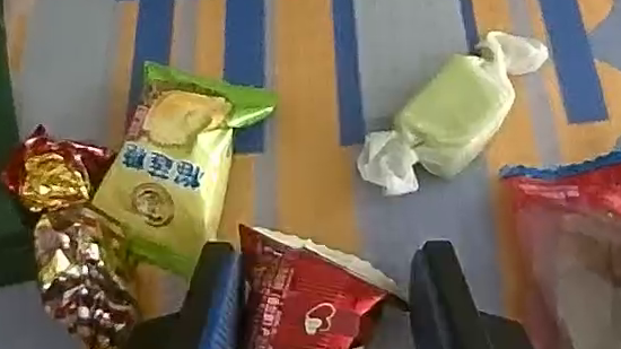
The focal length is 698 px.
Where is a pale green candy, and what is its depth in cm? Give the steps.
Location: (453, 133)
Endpoints: (426, 82), (487, 147)
Apparent size = sqrt((487 - 426)^2 + (147 - 82)^2) = 89 px
Real size ≈ 1.8 cm
Distance from the camera = focal length * real size / apparent size = 698 * 1.8 / 89 = 14.1 cm
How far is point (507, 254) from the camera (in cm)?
13.1
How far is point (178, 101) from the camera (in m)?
0.14
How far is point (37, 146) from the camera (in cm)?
13.8
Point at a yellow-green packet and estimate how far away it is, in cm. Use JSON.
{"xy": [176, 184], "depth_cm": 13.4}
